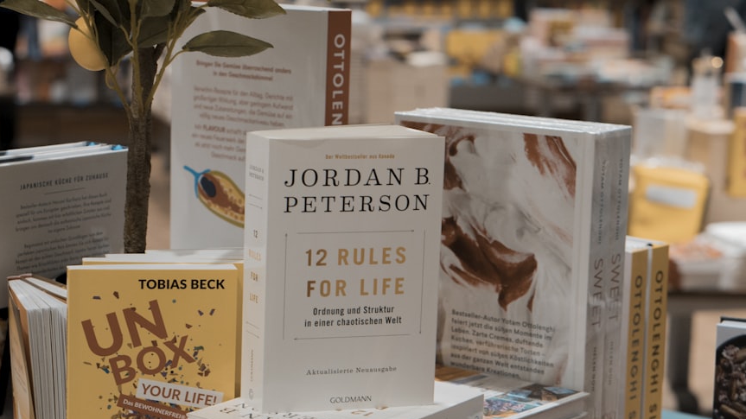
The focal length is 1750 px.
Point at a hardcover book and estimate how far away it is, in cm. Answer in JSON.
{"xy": [531, 245], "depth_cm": 153.7}
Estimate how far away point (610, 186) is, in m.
1.513
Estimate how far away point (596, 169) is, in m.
1.496
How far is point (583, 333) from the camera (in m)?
1.513
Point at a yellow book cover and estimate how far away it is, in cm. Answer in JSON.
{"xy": [633, 335], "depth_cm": 165.0}
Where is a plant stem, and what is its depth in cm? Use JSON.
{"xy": [140, 153], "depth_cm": 152.6}
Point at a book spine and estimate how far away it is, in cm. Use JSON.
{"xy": [615, 279], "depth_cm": 154.4}
